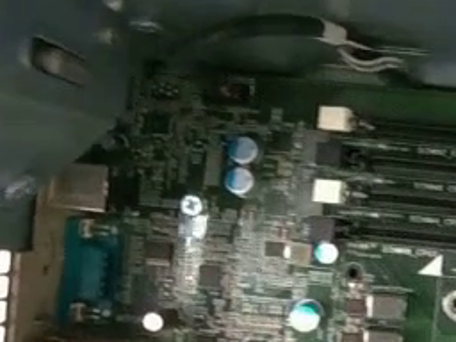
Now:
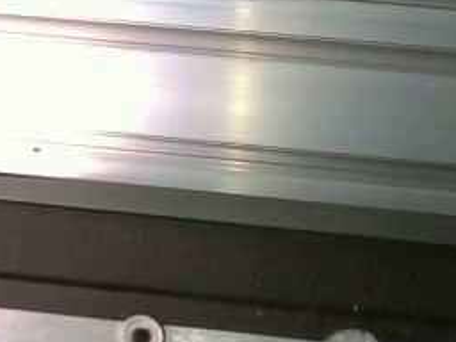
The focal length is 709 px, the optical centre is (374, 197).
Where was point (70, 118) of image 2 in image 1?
out of view
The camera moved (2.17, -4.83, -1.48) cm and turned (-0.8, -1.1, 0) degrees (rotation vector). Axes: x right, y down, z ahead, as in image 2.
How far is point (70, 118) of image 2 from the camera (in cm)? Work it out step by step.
Match in image 1: out of view, so can't triangulate
Depth ≈ 25.2 cm
